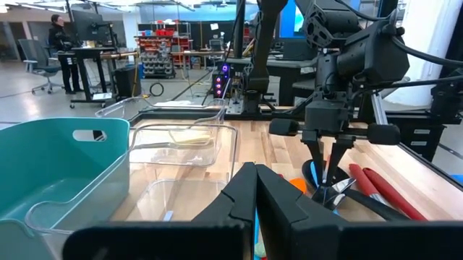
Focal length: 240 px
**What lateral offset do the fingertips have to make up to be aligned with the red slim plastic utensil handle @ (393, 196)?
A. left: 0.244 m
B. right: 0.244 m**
B. right: 0.244 m

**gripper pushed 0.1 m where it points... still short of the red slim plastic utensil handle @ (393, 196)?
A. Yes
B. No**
A. Yes

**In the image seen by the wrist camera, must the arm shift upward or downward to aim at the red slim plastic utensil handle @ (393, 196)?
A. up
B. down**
B. down

